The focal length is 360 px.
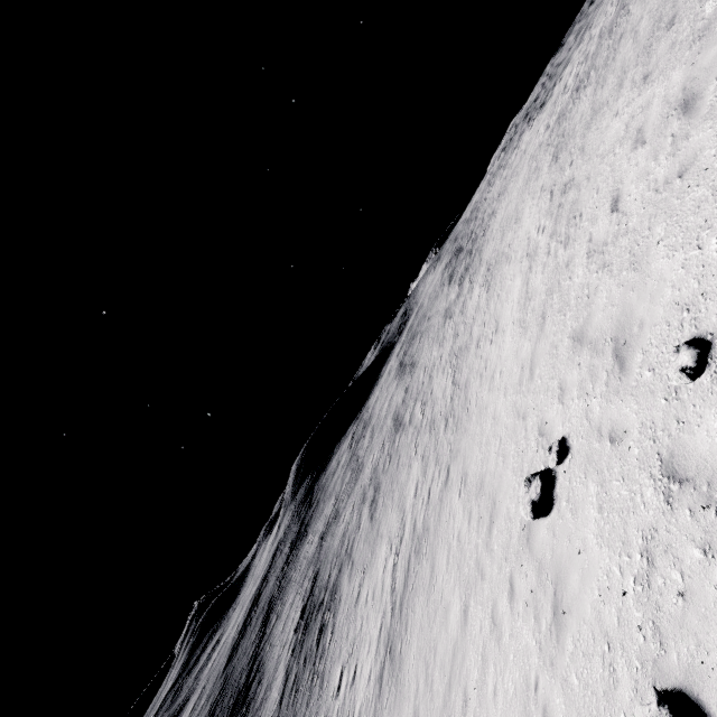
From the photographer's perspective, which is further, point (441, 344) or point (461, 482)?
point (441, 344)

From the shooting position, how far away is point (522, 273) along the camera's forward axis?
47.9 ft

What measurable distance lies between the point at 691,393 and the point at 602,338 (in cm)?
264

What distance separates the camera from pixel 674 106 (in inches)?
252

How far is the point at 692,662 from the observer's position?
3.32 m

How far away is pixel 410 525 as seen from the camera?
65.3 ft

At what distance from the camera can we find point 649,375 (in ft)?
16.4

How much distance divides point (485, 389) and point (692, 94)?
10.2 metres

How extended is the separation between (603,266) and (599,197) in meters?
2.54

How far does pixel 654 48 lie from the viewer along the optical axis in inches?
330

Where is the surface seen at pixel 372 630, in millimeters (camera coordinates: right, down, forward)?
(803, 15571, 20547)

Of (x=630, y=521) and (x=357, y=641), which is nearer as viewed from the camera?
(x=630, y=521)

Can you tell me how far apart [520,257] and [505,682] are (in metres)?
14.8

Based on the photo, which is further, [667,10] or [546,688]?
[667,10]

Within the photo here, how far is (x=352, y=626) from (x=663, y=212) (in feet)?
93.5

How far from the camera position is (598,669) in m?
4.50

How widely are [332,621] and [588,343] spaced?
32.3 meters

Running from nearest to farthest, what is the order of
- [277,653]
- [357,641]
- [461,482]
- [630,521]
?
[630,521]
[461,482]
[357,641]
[277,653]

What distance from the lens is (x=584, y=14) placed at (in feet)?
190

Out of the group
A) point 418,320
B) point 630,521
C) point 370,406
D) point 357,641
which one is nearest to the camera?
point 630,521

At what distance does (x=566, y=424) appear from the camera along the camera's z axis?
708cm

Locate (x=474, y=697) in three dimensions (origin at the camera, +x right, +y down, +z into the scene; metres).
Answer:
(2.60, 7.60, 8.04)

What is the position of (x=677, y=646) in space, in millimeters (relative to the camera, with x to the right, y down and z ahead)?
(3127, 2831, 3518)
